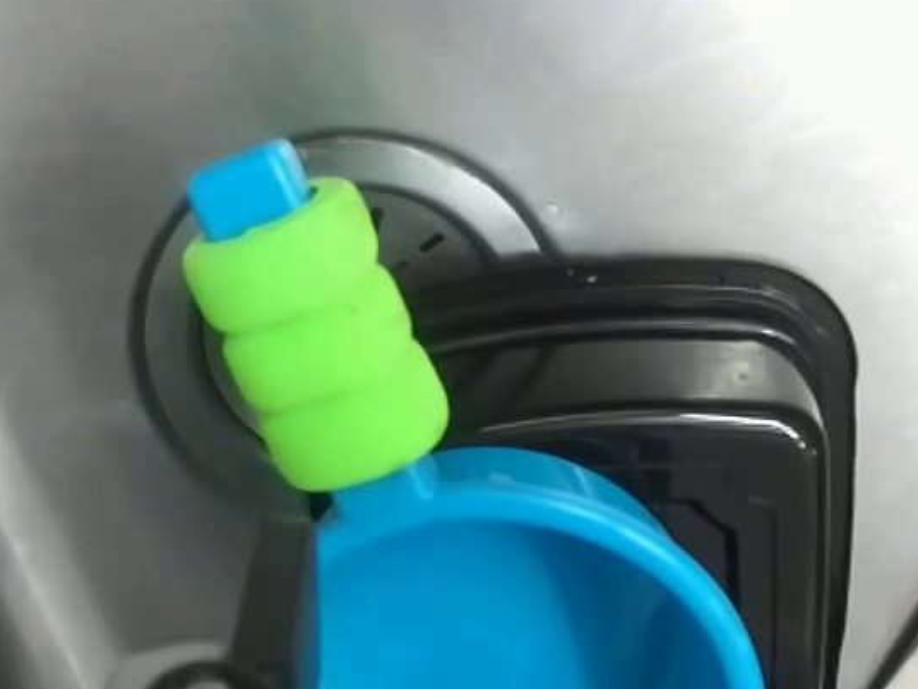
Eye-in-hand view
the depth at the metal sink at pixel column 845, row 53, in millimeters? About 300 millimeters.
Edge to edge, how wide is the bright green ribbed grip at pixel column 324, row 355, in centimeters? About 3.4 centimeters.
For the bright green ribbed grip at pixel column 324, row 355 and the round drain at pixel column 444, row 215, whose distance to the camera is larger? The round drain.
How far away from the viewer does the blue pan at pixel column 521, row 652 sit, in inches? About 11.8 inches.
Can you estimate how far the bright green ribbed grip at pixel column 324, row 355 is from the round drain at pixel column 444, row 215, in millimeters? About 102 millimeters.
